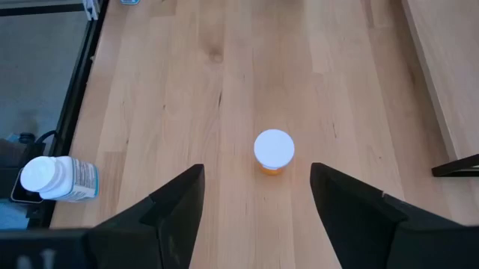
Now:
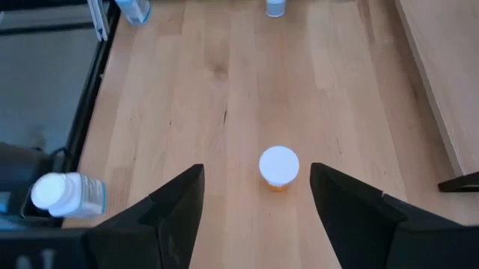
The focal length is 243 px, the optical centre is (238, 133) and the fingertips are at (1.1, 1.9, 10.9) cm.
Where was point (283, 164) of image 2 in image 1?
[278, 147]
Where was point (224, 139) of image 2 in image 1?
[219, 123]
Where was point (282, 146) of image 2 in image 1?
[277, 129]
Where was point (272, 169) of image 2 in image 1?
[267, 152]
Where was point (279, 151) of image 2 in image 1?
[274, 134]
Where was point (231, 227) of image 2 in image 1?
[225, 211]
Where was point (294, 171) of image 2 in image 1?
[289, 154]
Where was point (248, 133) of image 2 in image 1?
[243, 117]
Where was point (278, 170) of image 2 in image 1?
[273, 153]
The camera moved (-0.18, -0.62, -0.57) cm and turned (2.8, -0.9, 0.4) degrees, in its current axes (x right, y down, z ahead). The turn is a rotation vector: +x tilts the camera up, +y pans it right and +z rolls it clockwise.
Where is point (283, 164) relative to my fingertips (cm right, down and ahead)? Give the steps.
In image 1: (278, 147)
Lens distortion: small
Corrected for the turn = (278, 147) rotated by (-2.8, 0.9, -0.4) degrees = (282, 159)
Disparity in y = 159 - 164 = -5 px, too small to triangulate
Depth by eye: about 27.6 cm
Right of the camera = (x - centre x) * depth / focal length = (283 - 238) * 27.6 / 243 = 5.1 cm
Down from the camera = (y - centre y) * depth / focal length = (164 - 133) * 27.6 / 243 = 3.5 cm
Offset = (right, down, depth) - fingertips = (5.1, 3.5, 27.6) - (1.1, 1.9, 10.9) = (4.0, 1.6, 16.7) cm
Between the fingers? no
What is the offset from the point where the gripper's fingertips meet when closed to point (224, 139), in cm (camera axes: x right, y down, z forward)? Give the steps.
In image 1: (219, 123)
Lens distortion: small
Corrected for the turn = (219, 123) rotated by (-2.8, 0.9, -0.4) degrees = (223, 135)
Disparity in y = 135 - 139 = -4 px, too small to triangulate
Depth by eye: about 37.0 cm
Right of the camera = (x - centre x) * depth / focal length = (224 - 238) * 37.0 / 243 = -2.1 cm
Down from the camera = (y - centre y) * depth / focal length = (139 - 133) * 37.0 / 243 = 0.9 cm
Offset = (right, down, depth) - fingertips = (-2.1, 0.9, 37.0) - (1.1, 1.9, 10.9) = (-3.2, -1.0, 26.1) cm
Between the fingers? no
